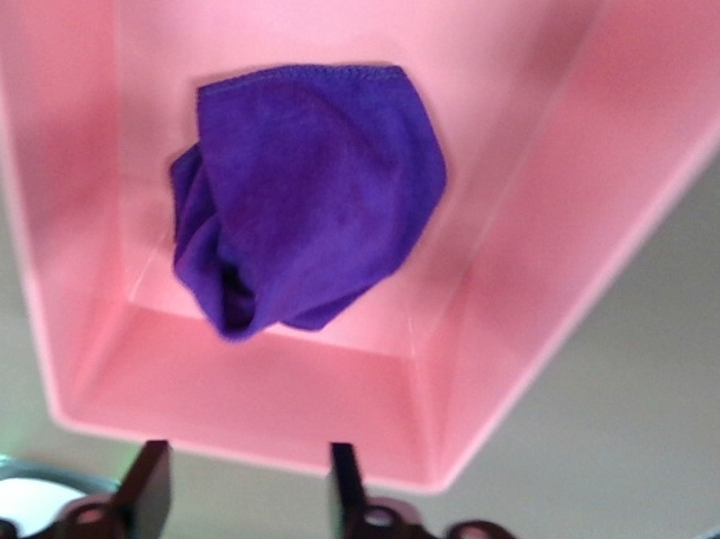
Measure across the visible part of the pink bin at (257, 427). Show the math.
True span: about 24.6 cm
Edges: (11, 217), (661, 217)
Apparent span = 661 - 11 = 650 px
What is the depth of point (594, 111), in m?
0.232
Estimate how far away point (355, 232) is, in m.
0.289
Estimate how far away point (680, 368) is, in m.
0.379
